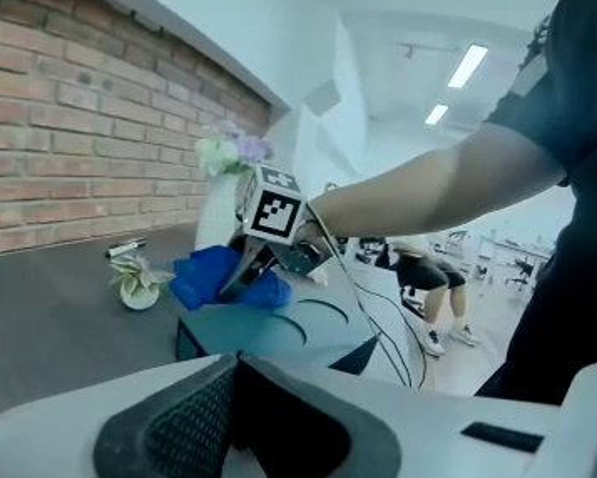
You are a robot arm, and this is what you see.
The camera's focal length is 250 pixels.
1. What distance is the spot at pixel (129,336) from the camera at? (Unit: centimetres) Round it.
roughly 29 centimetres
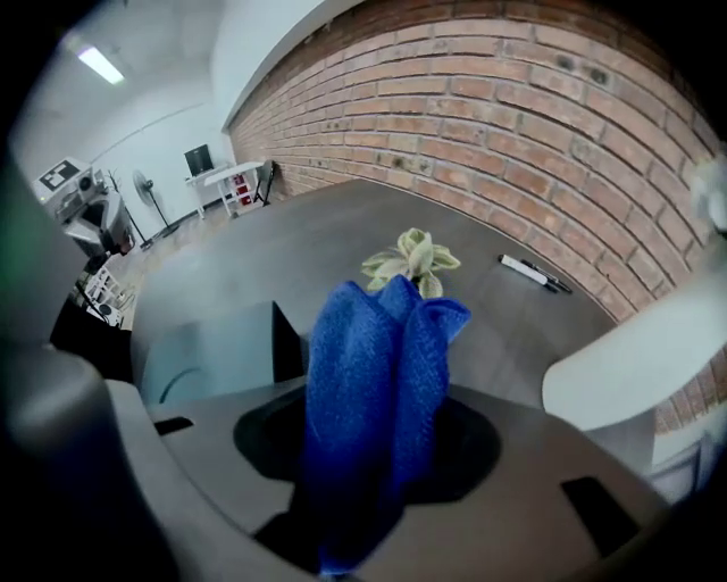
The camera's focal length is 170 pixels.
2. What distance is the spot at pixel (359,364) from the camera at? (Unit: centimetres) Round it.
roughly 7 centimetres
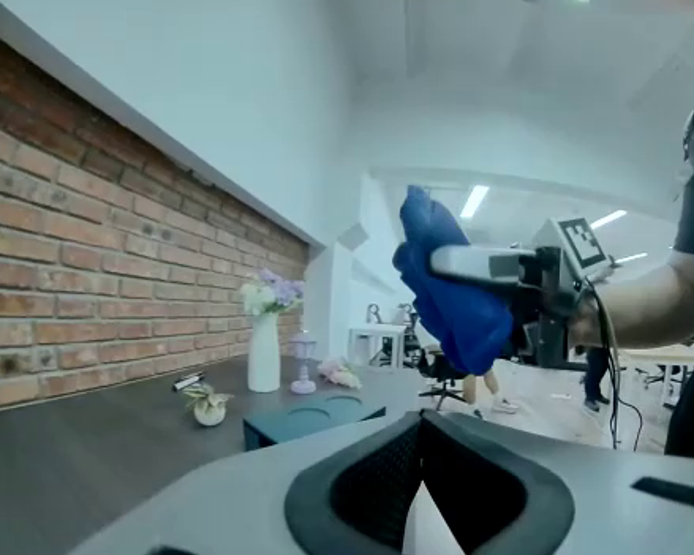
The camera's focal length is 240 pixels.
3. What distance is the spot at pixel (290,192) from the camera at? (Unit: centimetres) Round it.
roughly 124 centimetres
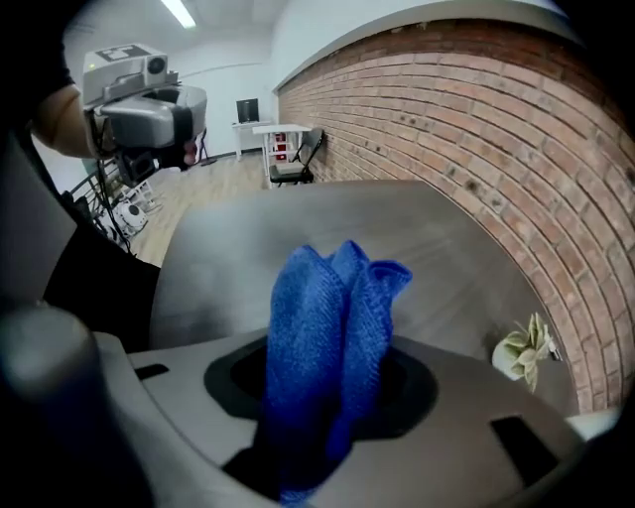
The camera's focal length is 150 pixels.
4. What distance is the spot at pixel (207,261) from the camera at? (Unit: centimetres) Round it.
roughly 20 centimetres
